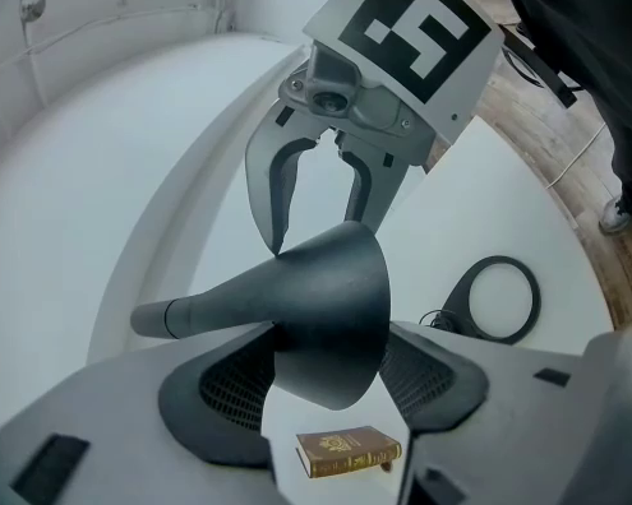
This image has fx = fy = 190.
How far does the camera sit from the surface at 175,92? Tell me briefly. -> Approximately 76.3 centimetres.
how far away is the cone at 321,313 from the camera in this shot
Tell me briefly. -> About 9.7 centimetres.
what depth is the surface at 314,355 at
Tell me briefly. -> Around 9.8 centimetres.
How much further away from here is the surface at 436,290 than the surface at 327,403? Tell me briefly. -> 22.8 centimetres, approximately.
how far away is the surface at 289,297 from the camera in this shot
Answer in a sentence. -> I'd estimate 10.5 centimetres.
Is the camera more than 17 centimetres away from the surface at 289,88? -> no
Tell me the distance from the viewpoint to the surface at 453,293. Tell me briefly. -> Roughly 29.4 centimetres.
Checking: how far is the cone at 321,313 from the surface at 289,88? Tell me briefly. -> 12.2 centimetres or so.
